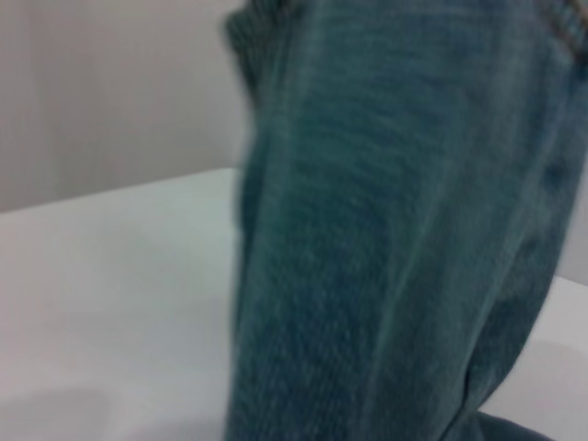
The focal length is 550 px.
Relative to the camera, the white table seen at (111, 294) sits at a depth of 40 cm.
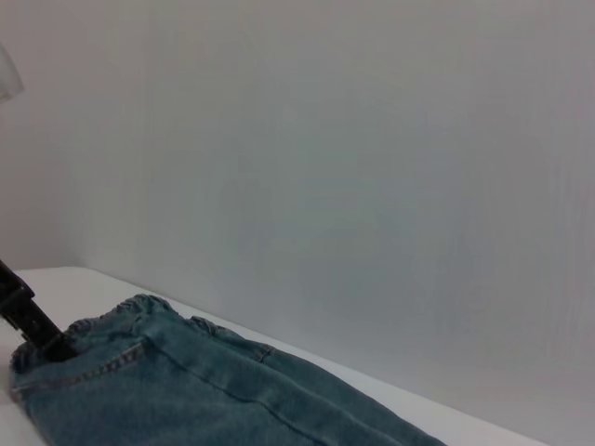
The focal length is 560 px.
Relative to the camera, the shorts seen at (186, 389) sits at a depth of 43 cm.
